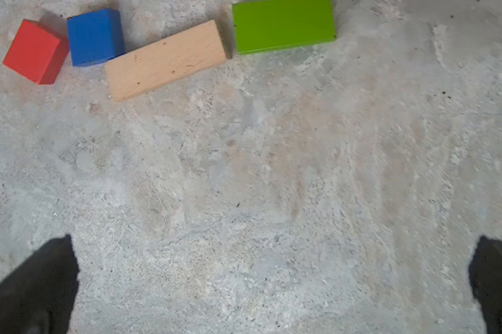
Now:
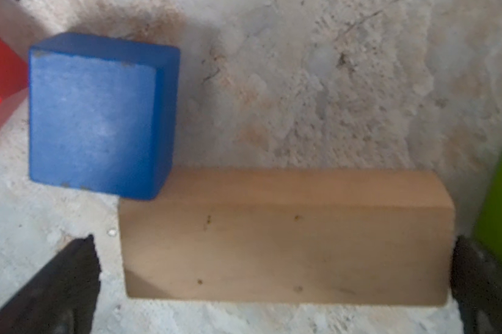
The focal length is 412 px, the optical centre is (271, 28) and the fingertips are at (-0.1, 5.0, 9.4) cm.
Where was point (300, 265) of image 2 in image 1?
[172, 62]
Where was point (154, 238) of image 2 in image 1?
[119, 72]
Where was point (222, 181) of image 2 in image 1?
[142, 50]
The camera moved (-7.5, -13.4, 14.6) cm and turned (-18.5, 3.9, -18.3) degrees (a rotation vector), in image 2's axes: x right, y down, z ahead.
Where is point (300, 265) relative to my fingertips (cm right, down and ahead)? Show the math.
Match in image 1: (172, 62)
Lens distortion: small
With the camera's turn undone = (172, 62) rotated by (18.5, -3.9, 18.3) degrees = (153, -112)
Parallax in y = -112 - 265 = -377 px
Pixels from centre = -112 - 28 = -140 px
Depth = (focal length * move down - pixels from centre * move ahead) / parallax = (412 * (-13.4) - (-140) * 14.6) / (-377) = (-5520.8 - (-2044)) / (-377) = -3476.8 / (-377) = 9.2 cm
Right of the camera ≈ 0.7 cm
Down from the camera ≈ 4.9 cm
From the fingertips = (right, down, depth) - fingertips = (0.7, 4.9, 9.2) - (-0.1, 5.0, 9.4) = (0.8, -0.1, -0.2) cm
Is that point where the fingertips would close? yes
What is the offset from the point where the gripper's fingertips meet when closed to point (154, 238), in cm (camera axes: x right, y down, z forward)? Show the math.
Match in image 1: (119, 72)
Lens distortion: small
With the camera's turn undone = (119, 72) rotated by (18.5, -3.9, 18.3) degrees = (95, -120)
Parallax in y = -120 - 238 = -358 px
Pixels from centre = -120 - 28 = -148 px
Depth = (focal length * move down - pixels from centre * move ahead) / parallax = (412 * (-13.4) - (-148) * 14.6) / (-358) = (-5520.8 - (-2160.8)) / (-358) = -3360 / (-358) = 9.4 cm
Right of the camera ≈ -2.6 cm
Down from the camera ≈ 4.4 cm
From the fingertips = (right, down, depth) - fingertips = (-2.6, 4.4, 9.4) - (-0.1, 5.0, 9.4) = (-2.5, -0.6, 0.0) cm
Is that point where the fingertips would close? maybe
